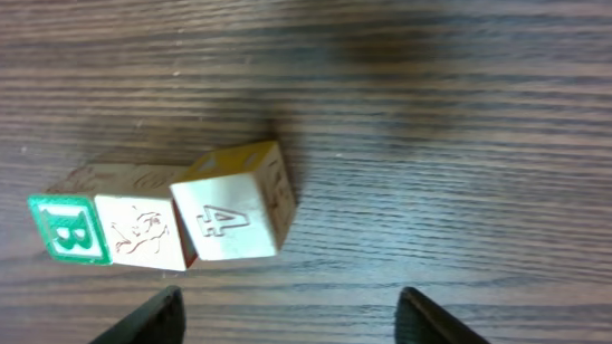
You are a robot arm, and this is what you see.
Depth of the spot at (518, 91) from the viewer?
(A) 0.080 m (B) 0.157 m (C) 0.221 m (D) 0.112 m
(D)

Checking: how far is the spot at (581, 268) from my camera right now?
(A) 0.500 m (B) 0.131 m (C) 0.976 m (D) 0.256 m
(B)

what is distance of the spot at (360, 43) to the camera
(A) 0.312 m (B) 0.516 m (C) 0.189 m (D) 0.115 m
(D)

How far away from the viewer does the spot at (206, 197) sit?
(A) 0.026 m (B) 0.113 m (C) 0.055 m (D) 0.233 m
(B)

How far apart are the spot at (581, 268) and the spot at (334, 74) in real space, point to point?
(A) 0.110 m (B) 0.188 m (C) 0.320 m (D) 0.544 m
(A)

